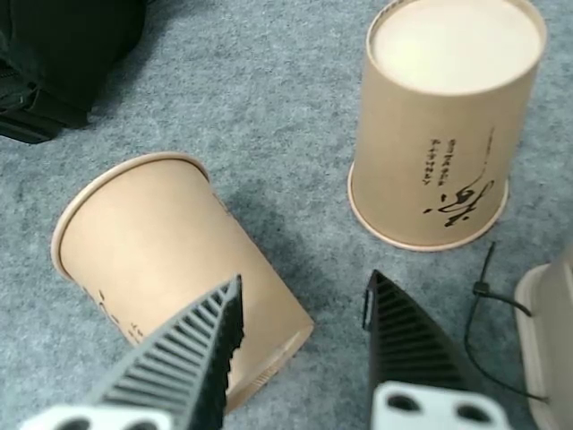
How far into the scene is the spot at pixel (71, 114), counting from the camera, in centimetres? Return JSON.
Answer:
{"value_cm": 27.5}
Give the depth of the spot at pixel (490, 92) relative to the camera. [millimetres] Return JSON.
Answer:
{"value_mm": 127}
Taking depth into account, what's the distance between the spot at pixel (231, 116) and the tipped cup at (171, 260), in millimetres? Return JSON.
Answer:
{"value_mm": 128}
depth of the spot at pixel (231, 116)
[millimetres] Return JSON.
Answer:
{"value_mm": 250}
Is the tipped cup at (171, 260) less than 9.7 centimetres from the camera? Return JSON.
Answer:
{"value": false}
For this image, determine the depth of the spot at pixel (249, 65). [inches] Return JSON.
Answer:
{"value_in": 10.5}
